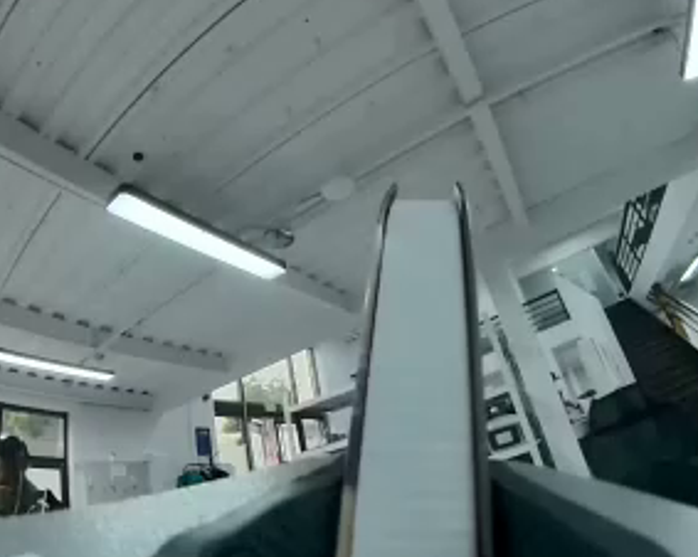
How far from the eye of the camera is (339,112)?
6.972 ft

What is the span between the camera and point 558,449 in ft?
7.986

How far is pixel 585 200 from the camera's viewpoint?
9.965 ft

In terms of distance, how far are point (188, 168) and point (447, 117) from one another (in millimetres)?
1672

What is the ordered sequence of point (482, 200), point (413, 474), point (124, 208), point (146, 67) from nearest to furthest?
point (413, 474), point (146, 67), point (124, 208), point (482, 200)

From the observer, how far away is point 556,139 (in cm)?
253.9

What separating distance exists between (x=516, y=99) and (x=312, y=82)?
1354 millimetres

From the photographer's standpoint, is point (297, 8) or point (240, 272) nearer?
point (297, 8)

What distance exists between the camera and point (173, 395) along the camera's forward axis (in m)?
5.587

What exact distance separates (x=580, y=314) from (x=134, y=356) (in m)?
5.827

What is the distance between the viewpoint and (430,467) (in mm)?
76

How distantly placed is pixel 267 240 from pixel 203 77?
1209mm

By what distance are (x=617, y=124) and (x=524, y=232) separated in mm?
1318

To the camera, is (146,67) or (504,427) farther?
(504,427)

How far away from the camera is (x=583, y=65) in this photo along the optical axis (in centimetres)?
194.6

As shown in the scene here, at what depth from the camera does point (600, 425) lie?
155.8 cm

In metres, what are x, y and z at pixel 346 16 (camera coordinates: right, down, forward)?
(-0.053, -1.296, 1.628)

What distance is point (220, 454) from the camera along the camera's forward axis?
20.153ft

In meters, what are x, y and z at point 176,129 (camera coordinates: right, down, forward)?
(-1.016, -0.850, 2.032)

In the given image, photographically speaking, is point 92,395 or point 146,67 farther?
point 92,395

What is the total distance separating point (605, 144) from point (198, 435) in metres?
7.062

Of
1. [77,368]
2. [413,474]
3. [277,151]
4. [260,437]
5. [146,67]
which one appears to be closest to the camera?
[413,474]

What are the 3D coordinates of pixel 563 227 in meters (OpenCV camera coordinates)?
(2.007, -0.487, 3.106)
